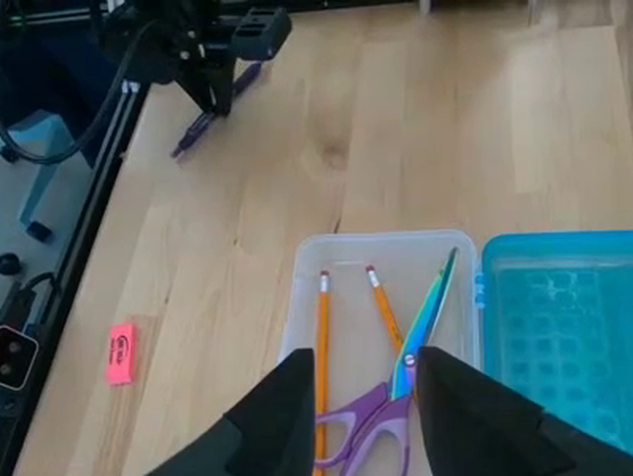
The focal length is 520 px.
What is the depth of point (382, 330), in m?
0.386
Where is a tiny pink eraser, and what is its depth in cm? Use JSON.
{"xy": [124, 331], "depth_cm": 42.5}
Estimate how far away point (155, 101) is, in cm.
55.3
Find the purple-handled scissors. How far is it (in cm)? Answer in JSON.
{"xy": [376, 414], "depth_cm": 34.7}
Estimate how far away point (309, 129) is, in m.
0.491
